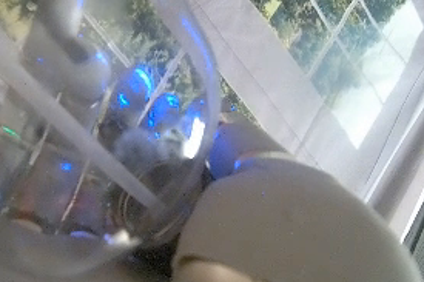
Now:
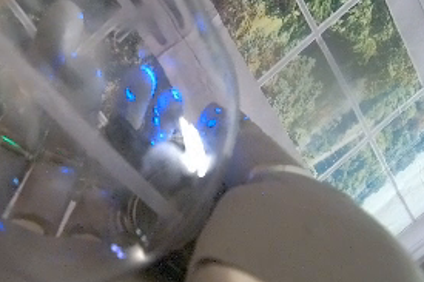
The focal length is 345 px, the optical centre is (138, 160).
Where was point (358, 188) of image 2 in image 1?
hidden
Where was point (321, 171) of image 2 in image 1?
hidden
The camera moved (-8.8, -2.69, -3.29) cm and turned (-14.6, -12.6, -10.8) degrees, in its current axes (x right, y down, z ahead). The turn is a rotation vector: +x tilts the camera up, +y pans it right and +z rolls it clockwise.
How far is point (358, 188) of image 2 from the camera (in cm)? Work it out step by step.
Match in image 1: hidden, so can't triangulate
Depth ≈ 61.0 cm
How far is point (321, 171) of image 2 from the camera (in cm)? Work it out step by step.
Match in image 1: hidden, so can't triangulate
Depth ≈ 58.9 cm
